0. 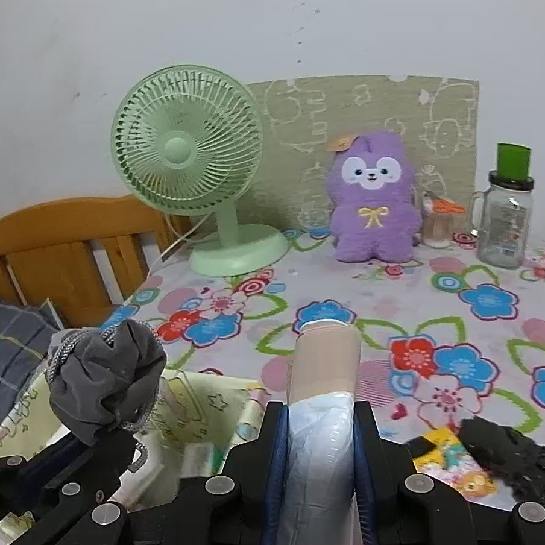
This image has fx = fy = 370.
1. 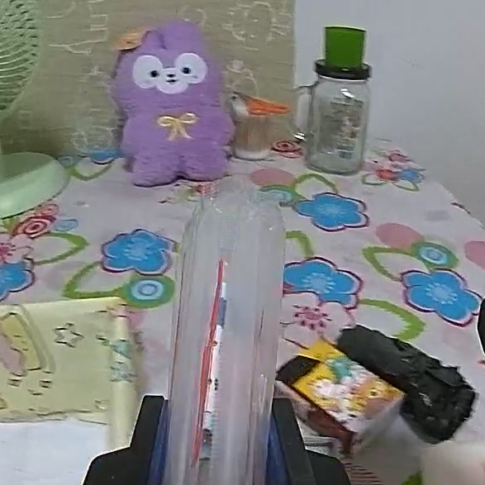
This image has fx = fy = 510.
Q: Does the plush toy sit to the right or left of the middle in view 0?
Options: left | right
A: right
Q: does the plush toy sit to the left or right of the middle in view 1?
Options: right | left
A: left
